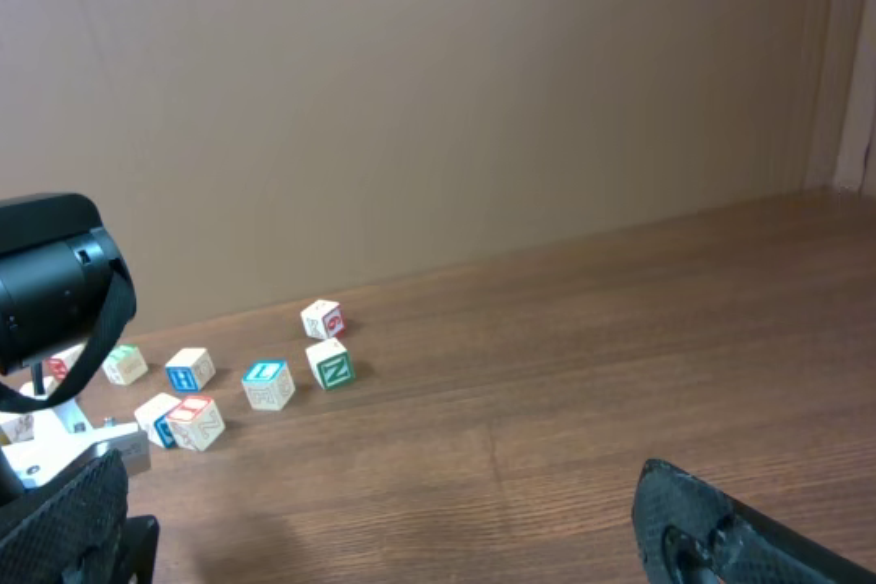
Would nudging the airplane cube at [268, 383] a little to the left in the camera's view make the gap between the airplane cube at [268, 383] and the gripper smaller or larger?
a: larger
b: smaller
a
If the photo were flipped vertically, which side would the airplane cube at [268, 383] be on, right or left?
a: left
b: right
a
